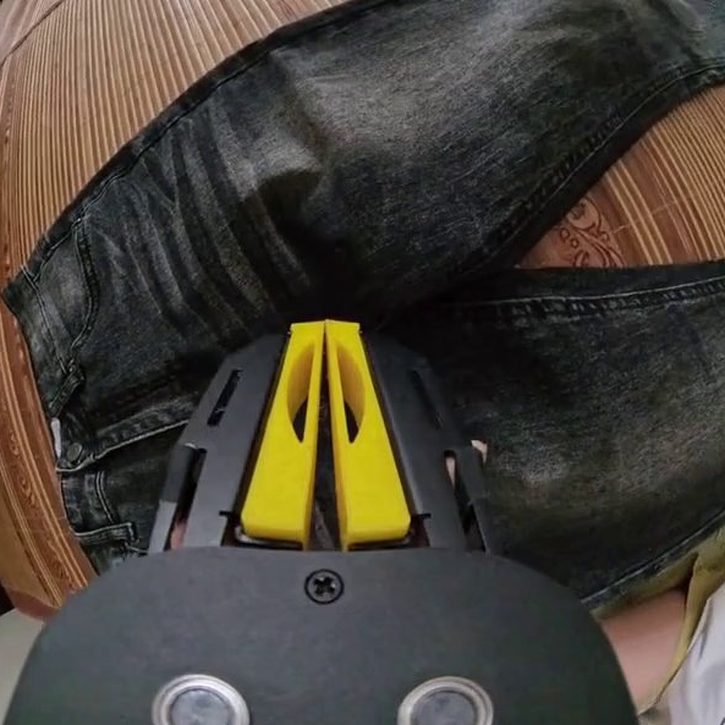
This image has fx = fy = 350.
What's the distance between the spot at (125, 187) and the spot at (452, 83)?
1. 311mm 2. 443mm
1
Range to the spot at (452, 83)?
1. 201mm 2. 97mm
1
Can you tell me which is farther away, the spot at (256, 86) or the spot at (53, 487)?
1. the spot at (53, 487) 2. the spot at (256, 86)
1
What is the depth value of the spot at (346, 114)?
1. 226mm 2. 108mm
1
